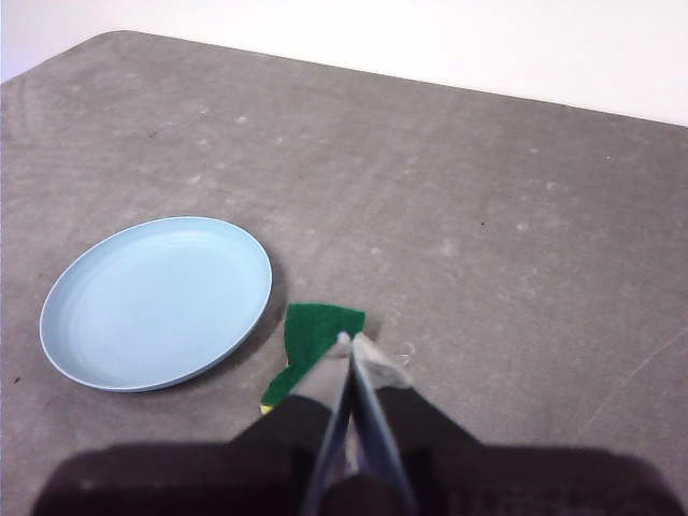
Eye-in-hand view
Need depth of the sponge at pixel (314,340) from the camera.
15.2 inches
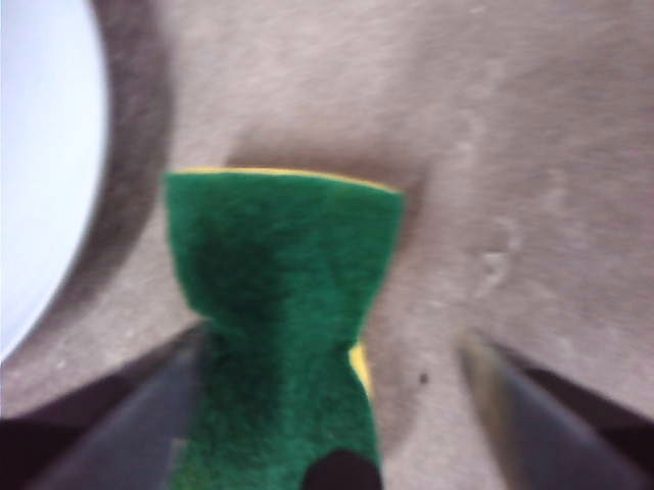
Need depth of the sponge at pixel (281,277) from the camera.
4.9 inches
